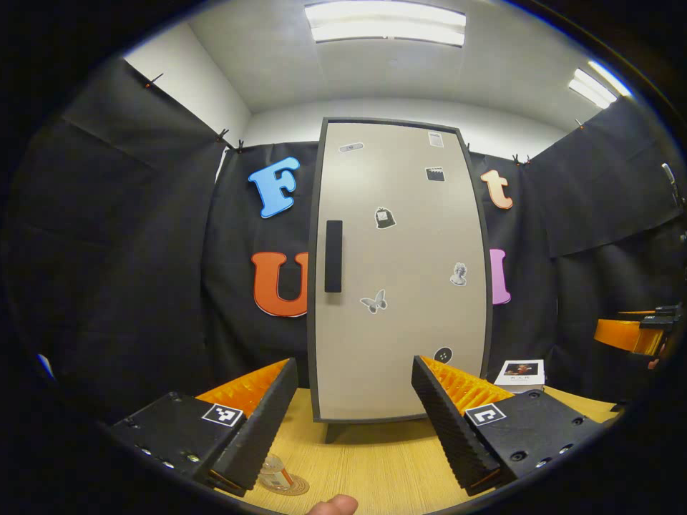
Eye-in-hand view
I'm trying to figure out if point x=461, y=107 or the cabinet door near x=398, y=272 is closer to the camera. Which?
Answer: The cabinet door near x=398, y=272.
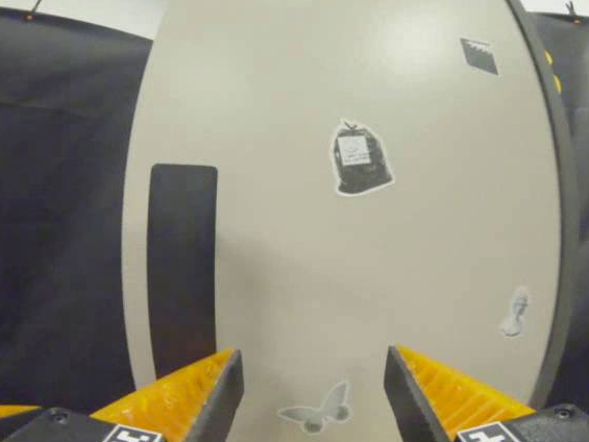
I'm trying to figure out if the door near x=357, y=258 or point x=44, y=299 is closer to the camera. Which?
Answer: The door near x=357, y=258.
